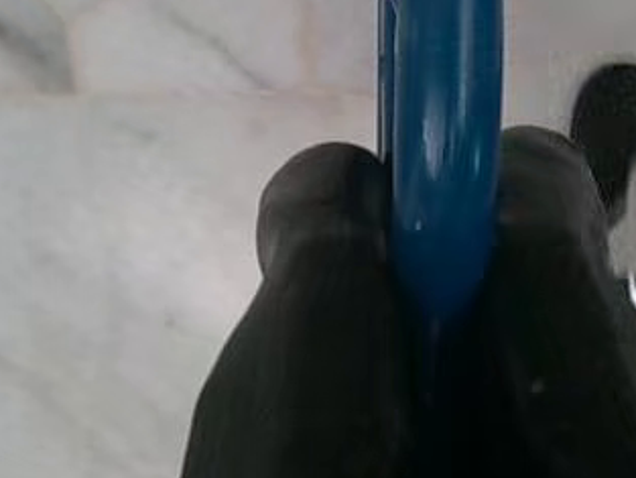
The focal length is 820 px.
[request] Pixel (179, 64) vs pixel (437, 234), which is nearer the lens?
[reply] pixel (437, 234)
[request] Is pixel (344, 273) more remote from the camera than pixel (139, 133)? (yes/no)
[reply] No.
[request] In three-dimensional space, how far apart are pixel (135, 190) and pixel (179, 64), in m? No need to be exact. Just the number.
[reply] 0.11
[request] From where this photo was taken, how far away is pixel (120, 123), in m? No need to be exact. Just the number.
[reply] 0.68
